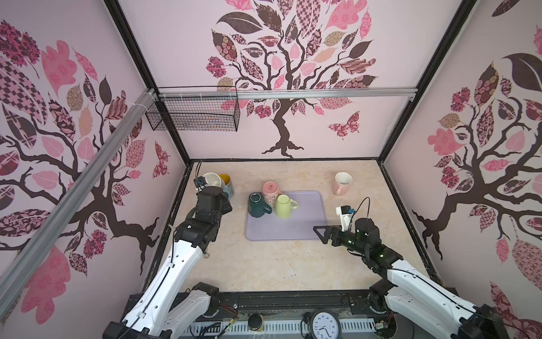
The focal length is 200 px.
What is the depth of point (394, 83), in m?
0.936
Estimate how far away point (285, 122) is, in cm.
110.2
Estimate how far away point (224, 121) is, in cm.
86.6
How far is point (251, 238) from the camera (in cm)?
92.9
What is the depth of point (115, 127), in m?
0.717
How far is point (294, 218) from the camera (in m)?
0.990
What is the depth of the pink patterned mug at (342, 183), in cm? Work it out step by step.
Actual span ≈ 12.8 cm
Edge pixels: (338, 195), (345, 171)
Apparent span = √((345 - 338)² + (195 - 171)²) = 25 px
Depth = focal length · actual span / apparent span = 200 · 12.8 / 25 = 102.4 cm
